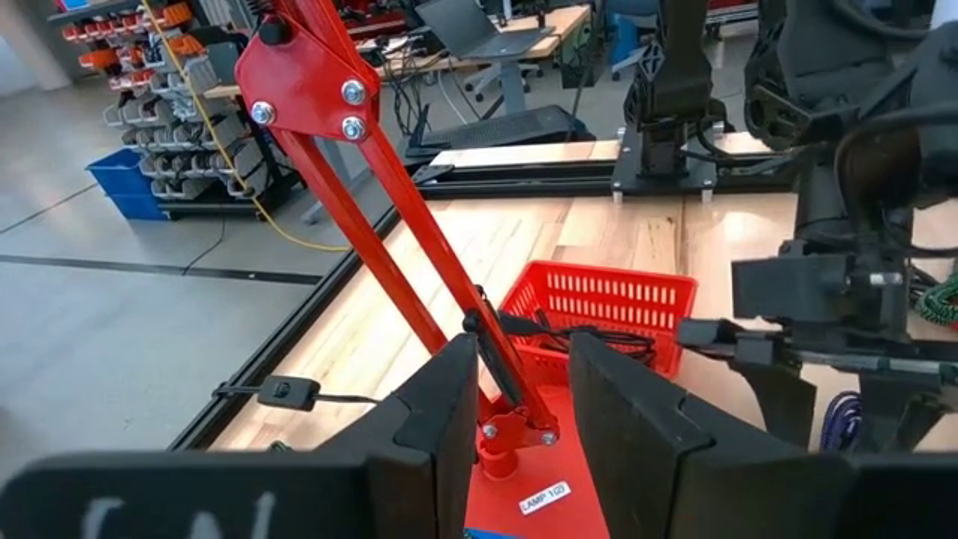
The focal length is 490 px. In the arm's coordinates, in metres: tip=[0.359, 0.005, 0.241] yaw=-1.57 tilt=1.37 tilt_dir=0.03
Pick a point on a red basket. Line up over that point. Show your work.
Red basket: pixel (617, 300)
Where the gripper would land: below the picture
Gap right in the picture ~ 0.079 m
Gap up in the picture ~ 0.271 m
Picture right, in the arm's axes = (cos(yaw), sin(yaw)) = (cos(-1.57), sin(-1.57)) = (0.001, -1.000)
Picture up, in the arm's axes = (-sin(yaw), cos(yaw)) = (1.000, 0.001)
Move = gap right * picture right + gap up * picture up = 0.079 * (0.001, -1.000) + 0.271 * (1.000, 0.001) = (0.271, -0.079) m
Goal = tip + move = (0.359, 0.005) + (0.271, -0.079) = (0.630, -0.074) m
Length of the move = sqrt(0.271**2 + (-0.079)**2) = 0.282 m
Lined up to begin with (within 0.02 m)? 0.282 >= 0.02, so no
